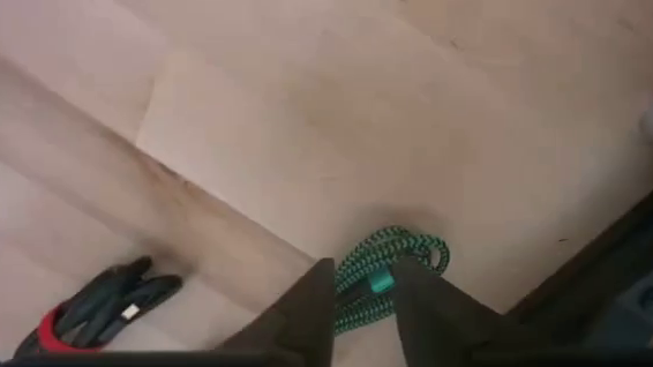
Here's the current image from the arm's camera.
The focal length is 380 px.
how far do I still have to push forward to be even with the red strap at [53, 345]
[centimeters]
About 4.1 centimeters
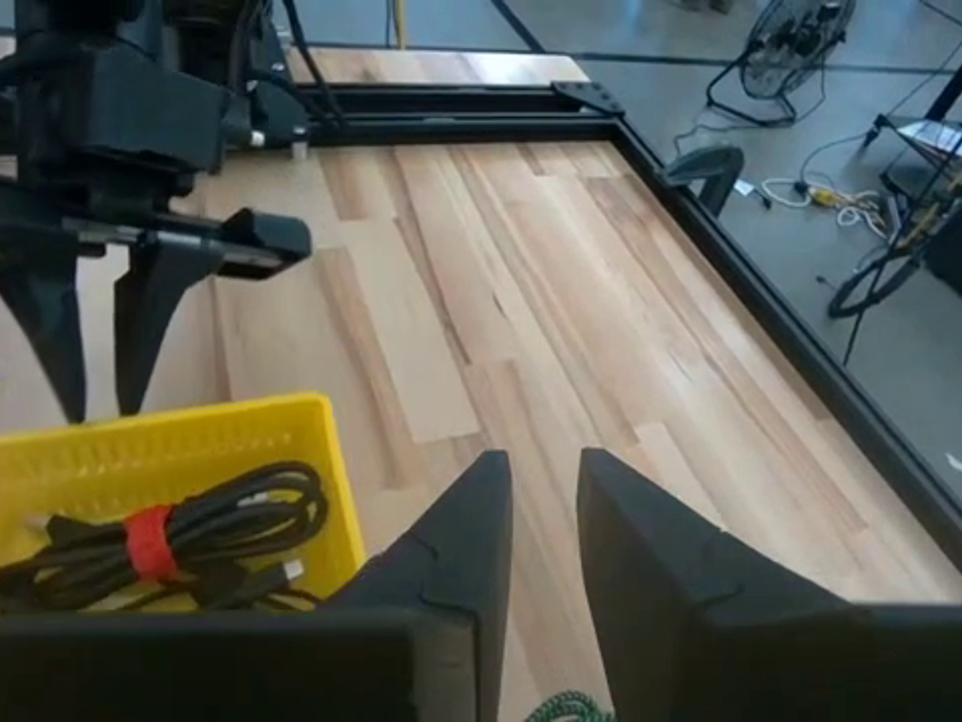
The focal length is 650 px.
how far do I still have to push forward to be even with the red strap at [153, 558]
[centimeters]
About 11.2 centimeters
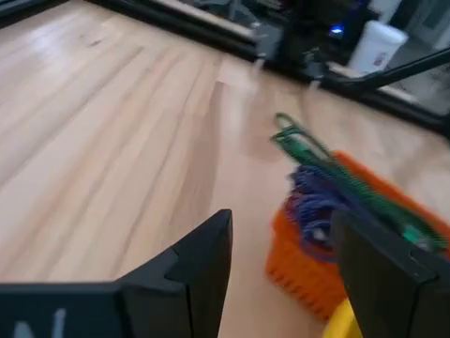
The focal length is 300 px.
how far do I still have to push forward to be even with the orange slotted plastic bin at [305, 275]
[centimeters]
About 7.8 centimeters
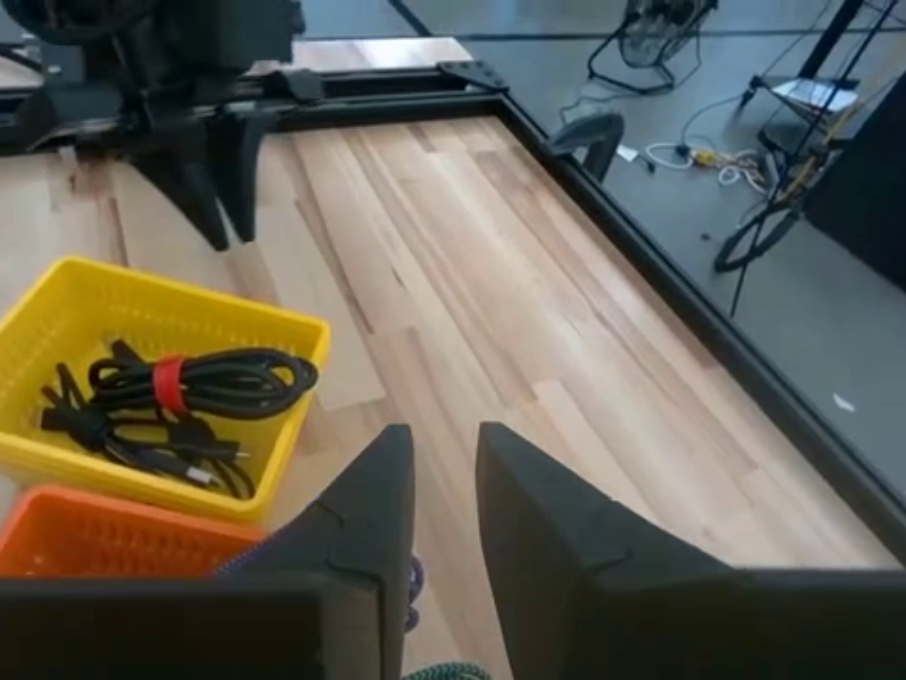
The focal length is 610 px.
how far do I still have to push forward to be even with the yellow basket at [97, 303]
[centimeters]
About 23.1 centimeters
